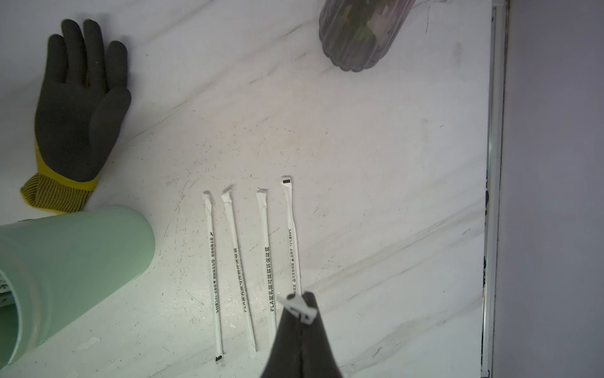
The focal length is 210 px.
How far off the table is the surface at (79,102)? 2.1 centimeters.
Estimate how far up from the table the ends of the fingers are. 22.4 centimeters.
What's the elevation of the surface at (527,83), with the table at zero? 1.9 centimeters.
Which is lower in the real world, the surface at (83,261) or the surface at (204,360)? The surface at (204,360).
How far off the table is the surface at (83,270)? 10.5 centimeters.
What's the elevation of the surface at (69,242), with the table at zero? 11.1 centimeters.
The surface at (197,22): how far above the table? 0.0 centimeters.
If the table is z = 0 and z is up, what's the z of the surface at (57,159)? 1.9 centimeters.
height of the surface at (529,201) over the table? 2.4 centimeters.
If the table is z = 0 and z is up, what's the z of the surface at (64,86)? 2.3 centimeters.
